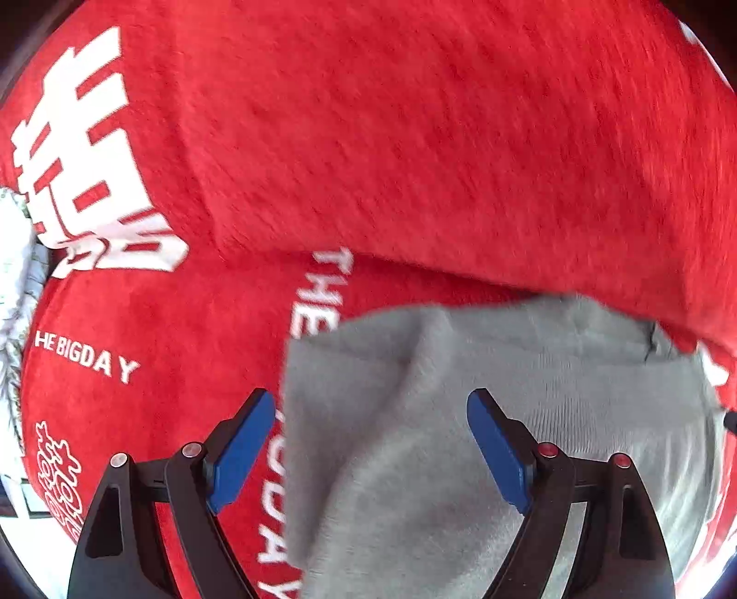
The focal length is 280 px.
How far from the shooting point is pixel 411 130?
0.326ft

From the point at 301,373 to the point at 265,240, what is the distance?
110mm

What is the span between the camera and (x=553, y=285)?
0.167m

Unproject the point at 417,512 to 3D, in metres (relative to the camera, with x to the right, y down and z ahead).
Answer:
(0.027, 0.116, 0.135)

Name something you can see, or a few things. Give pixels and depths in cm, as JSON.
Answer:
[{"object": "red blanket", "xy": [368, 138], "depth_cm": 10.8}, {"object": "small grey knit garment", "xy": [529, 406], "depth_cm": 15.9}]

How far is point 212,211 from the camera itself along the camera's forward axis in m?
0.191

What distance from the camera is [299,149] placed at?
4.81 inches

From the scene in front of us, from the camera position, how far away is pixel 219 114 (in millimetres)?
113

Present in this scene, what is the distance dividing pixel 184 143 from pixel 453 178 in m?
0.175

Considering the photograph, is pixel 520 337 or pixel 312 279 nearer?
pixel 520 337

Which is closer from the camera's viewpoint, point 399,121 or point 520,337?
point 399,121

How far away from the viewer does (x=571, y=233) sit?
0.116m

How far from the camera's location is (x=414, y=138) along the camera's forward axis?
0.335 feet

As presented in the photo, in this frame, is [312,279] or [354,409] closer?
[354,409]

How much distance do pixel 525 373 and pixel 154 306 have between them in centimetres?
32.6

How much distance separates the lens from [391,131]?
102 millimetres

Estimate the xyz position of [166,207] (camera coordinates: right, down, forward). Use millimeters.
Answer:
(-175, -91, 187)

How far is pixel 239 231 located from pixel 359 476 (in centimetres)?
19.7
